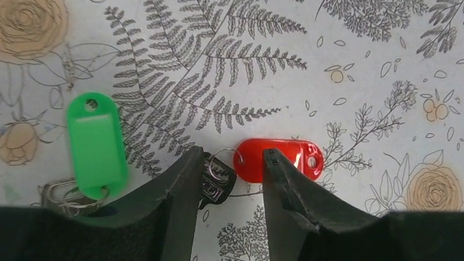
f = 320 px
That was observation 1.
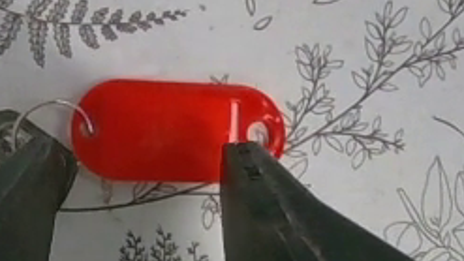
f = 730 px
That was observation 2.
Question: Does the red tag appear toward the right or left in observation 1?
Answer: right

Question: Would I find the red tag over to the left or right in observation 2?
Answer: left

